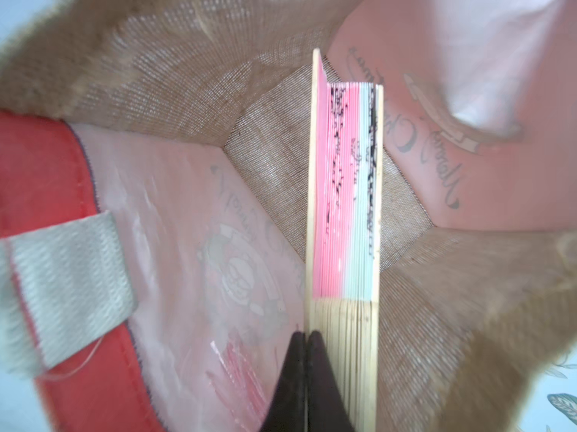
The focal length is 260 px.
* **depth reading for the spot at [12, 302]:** 7.4 cm.
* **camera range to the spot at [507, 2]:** 10.6 cm.
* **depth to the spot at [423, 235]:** 25.3 cm.
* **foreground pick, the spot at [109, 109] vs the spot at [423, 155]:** The spot at [109, 109].
